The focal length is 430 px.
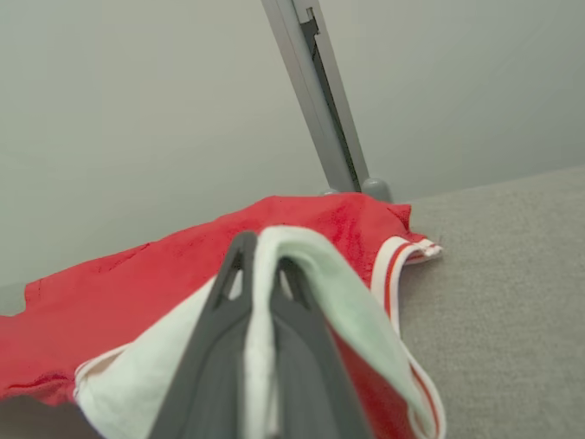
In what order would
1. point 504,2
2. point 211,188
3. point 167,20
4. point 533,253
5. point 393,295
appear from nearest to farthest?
point 393,295
point 533,253
point 504,2
point 167,20
point 211,188

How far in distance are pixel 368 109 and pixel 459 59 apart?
0.126m

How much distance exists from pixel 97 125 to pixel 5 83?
167mm

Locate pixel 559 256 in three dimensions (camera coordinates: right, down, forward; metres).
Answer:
(0.150, 0.021, 0.245)

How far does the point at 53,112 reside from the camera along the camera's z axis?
67.5 cm

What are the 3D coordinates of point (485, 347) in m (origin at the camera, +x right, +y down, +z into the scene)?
(0.093, 0.062, 0.210)

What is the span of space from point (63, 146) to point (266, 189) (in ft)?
1.202

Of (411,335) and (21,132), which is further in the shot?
(21,132)

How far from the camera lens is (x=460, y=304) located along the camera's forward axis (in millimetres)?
237

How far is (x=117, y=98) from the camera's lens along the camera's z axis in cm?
64.2

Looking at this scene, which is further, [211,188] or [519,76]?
[211,188]

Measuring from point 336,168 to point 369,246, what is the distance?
16.18 inches

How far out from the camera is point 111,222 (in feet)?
2.592

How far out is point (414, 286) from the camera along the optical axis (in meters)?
0.262

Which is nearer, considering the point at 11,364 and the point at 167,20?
the point at 11,364

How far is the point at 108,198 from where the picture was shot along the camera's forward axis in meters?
0.759

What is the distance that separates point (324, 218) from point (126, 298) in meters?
0.187

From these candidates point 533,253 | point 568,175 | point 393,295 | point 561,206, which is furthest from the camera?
point 568,175

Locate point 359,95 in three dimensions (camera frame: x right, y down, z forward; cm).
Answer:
(9.0, -16.9, 58.1)

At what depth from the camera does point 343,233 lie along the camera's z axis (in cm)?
27.5

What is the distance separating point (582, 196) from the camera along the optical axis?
11.23 inches

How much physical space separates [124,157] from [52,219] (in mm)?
248

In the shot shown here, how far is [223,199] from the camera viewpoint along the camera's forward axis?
71.3cm
